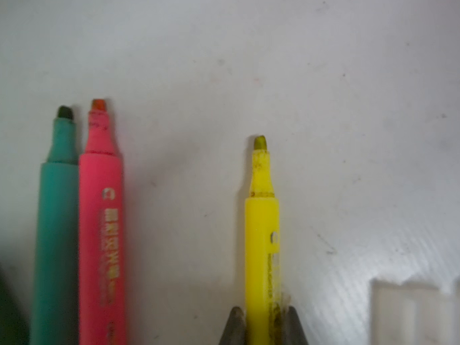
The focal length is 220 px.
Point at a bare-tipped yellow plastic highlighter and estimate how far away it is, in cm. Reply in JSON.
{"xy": [261, 206], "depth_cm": 8.6}
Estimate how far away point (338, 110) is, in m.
0.104
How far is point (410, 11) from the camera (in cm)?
10.9
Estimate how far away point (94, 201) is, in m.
0.092
